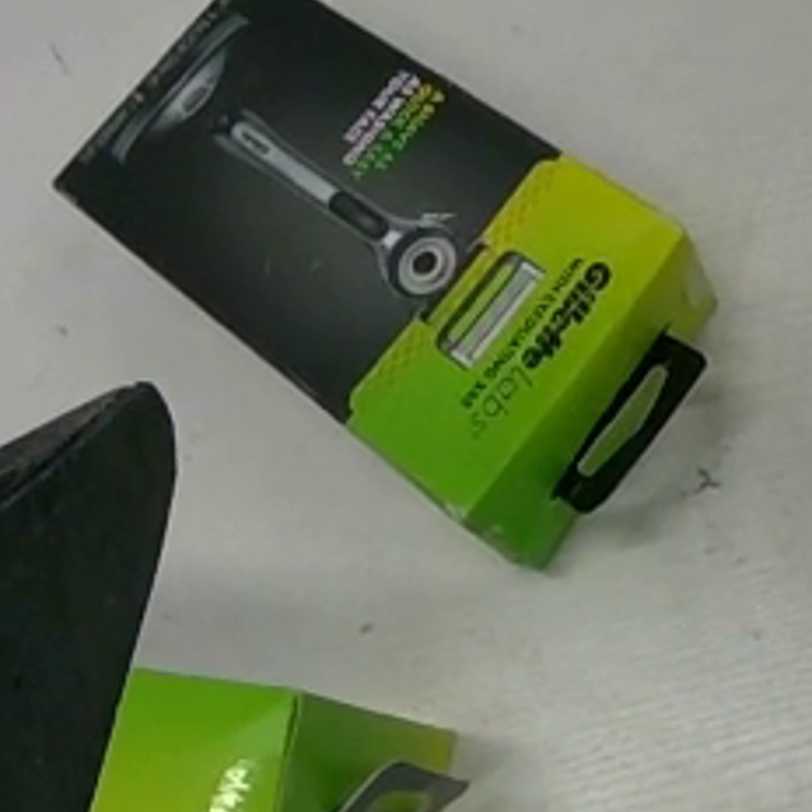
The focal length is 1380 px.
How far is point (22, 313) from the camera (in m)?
0.475
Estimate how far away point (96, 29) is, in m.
0.521
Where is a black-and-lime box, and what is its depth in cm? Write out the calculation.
Location: (488, 309)
Opposite edges: (296, 382), (508, 122)
Apparent span = √((508 - 296)² + (382 - 122)²) = 335 px
Physical span ≈ 9.4 cm
Distance = focal length · physical span / apparent span = 1380 · 9.4 / 335 = 38.7 cm
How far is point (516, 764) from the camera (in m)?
0.373
